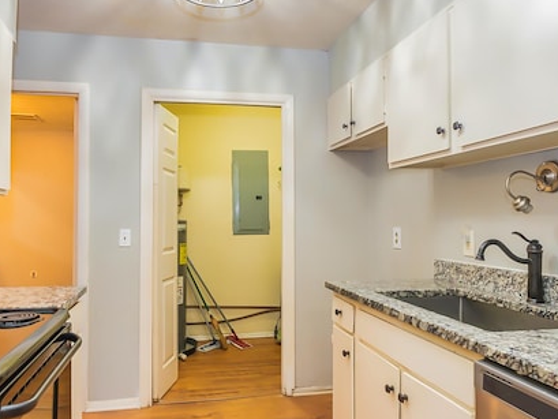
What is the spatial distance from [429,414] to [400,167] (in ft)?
3.65

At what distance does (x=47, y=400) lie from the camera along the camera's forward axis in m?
1.30

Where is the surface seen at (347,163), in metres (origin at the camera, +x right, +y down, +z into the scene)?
(0.47, -0.32, 3.15)

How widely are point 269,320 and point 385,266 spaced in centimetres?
208

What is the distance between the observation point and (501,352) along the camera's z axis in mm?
1031

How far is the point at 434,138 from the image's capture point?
71.4 inches

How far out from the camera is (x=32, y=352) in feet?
3.71

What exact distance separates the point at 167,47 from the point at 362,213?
5.66 feet

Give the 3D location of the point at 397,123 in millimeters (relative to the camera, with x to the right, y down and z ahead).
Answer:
(546, -395, 2096)

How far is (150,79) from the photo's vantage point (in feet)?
9.67

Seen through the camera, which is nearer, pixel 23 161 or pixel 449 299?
pixel 449 299

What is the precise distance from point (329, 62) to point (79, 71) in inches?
65.6

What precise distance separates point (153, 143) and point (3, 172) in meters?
1.14

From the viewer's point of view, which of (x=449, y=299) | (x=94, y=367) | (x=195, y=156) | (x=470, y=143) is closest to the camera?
(x=470, y=143)

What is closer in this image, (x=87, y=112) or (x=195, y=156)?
(x=87, y=112)

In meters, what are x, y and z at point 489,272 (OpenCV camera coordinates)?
(0.88, 0.26, 1.90)

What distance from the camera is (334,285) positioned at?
2158mm

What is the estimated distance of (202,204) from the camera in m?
4.57

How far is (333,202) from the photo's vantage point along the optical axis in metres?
3.14

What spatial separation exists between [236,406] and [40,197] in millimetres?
3768

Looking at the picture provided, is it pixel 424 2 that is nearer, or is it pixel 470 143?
pixel 470 143

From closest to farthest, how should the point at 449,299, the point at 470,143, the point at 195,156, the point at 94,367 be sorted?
the point at 470,143 → the point at 449,299 → the point at 94,367 → the point at 195,156

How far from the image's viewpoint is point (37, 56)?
2.81 metres
